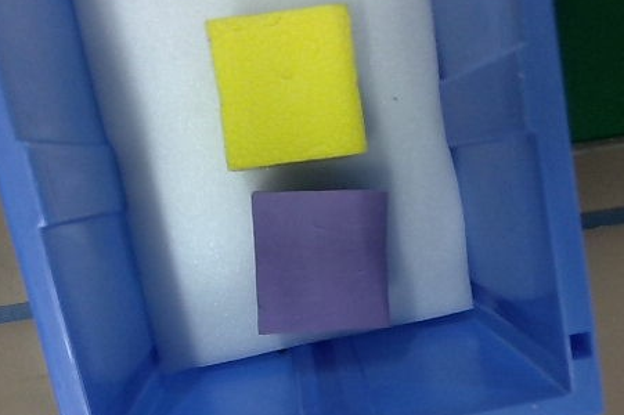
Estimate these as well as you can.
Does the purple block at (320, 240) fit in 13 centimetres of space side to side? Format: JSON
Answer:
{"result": true}
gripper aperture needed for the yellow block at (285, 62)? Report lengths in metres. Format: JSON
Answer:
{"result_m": 0.055}
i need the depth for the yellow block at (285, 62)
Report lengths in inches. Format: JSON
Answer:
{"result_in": 10.1}
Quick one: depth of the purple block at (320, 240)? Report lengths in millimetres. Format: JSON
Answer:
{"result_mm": 274}
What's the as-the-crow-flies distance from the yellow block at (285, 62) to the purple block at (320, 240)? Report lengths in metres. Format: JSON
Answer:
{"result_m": 0.073}
